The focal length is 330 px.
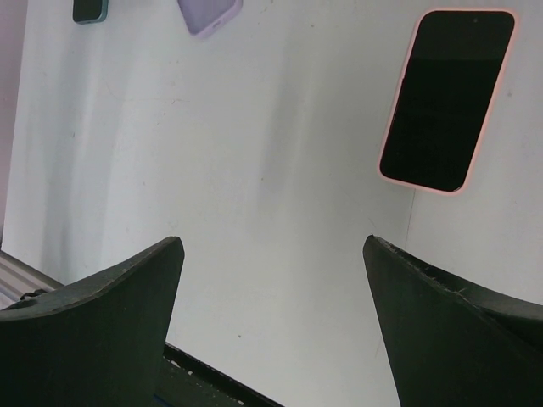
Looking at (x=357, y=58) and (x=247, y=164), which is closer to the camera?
(x=357, y=58)

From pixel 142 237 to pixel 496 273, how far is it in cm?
40.5

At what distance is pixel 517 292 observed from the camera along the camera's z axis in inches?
10.46

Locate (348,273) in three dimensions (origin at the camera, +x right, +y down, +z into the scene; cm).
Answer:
(7.6, 7.4, 32.8)

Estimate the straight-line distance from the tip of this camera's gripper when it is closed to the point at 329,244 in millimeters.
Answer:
199

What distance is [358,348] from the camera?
1.060ft

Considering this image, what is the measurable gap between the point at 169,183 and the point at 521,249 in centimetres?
37.8

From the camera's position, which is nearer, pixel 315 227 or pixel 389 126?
pixel 389 126

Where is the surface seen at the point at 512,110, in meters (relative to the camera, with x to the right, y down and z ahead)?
(0.196, -0.070, 0.268)

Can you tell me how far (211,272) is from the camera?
1.320ft

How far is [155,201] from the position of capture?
44.5cm

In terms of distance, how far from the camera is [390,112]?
1.006ft

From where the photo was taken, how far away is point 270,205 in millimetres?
368

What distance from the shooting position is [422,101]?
0.292 m

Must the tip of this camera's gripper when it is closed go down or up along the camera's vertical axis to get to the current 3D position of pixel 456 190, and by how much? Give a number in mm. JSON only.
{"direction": "up", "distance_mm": 23}

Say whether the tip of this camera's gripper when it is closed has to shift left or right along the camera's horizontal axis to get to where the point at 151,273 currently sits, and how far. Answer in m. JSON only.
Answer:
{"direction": "left", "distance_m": 0.039}

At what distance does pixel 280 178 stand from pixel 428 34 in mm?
190

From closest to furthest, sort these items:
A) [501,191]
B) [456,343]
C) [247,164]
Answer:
[456,343] → [501,191] → [247,164]

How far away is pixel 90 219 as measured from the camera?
1.657 ft

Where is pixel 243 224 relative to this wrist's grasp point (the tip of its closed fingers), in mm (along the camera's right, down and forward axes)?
(-30, 12, 234)

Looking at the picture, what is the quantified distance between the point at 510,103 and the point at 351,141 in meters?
0.131

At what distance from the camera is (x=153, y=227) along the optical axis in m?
0.445

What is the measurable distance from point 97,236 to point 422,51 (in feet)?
1.567

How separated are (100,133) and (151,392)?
0.463m

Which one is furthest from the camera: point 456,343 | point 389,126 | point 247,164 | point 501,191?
point 247,164

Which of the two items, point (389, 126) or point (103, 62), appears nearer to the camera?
point (389, 126)

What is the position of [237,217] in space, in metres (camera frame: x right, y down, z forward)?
(-0.038, 0.022, 0.386)
